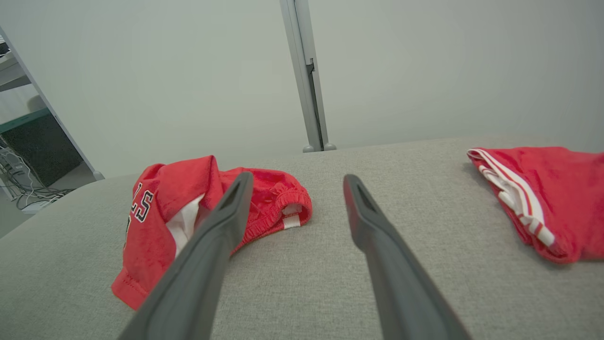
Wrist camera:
What's the distance from my viewpoint to the spot at column 100, row 223 (inches)? Digits only.

14.5

Is the spot at column 328, row 152 or is the spot at column 256, row 223 the farther one from the camera?

spot at column 328, row 152

What's the camera depth reading for the spot at column 389, row 275 (inches)? Digits only.

2.5

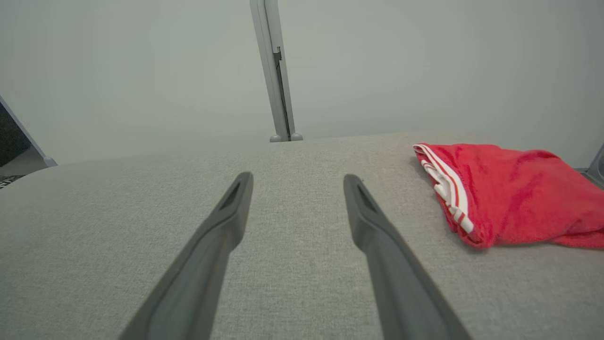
What's the distance from my viewpoint to the spot at column 263, row 326 (inches)? Digits only.

7.2

Is the spot at column 178, row 152 or is the spot at column 417, row 172 the farther one from the camera?

spot at column 178, row 152

What's the camera depth reading for the spot at column 546, row 275 (inches)? Digits only.

7.3

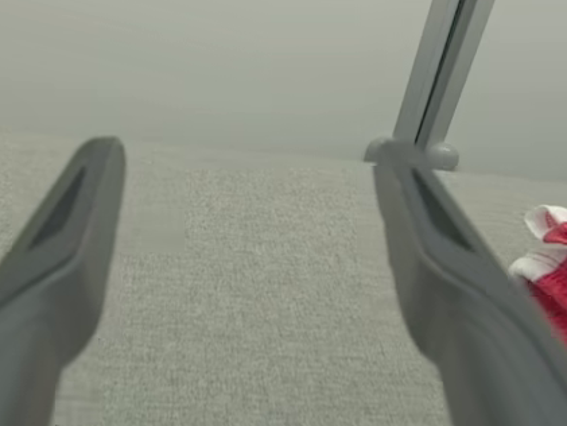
What's the distance from my viewpoint to the spot at column 147, row 325 (inches)? Digits only.

11.1

Is the spot at column 166, row 58 or is the spot at column 473, row 321 the farther one from the camera?

spot at column 166, row 58

What's the camera depth reading for the spot at column 143, row 403 (inches)? Digits only.

9.9

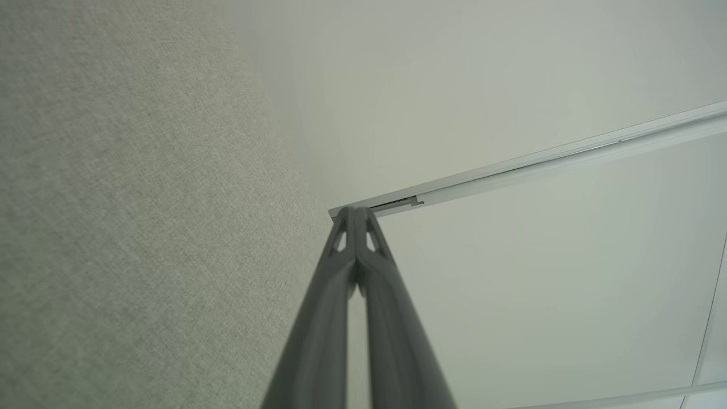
What's the distance from my viewpoint to the spot at column 453, row 266 (inches)? Digits only.

31.9

Is the spot at column 381, row 126 or is the spot at column 291, row 216 the farther one from the camera?

spot at column 381, row 126

What's the camera depth reading for the spot at column 458, row 88 (inches)? Digits only.

24.1

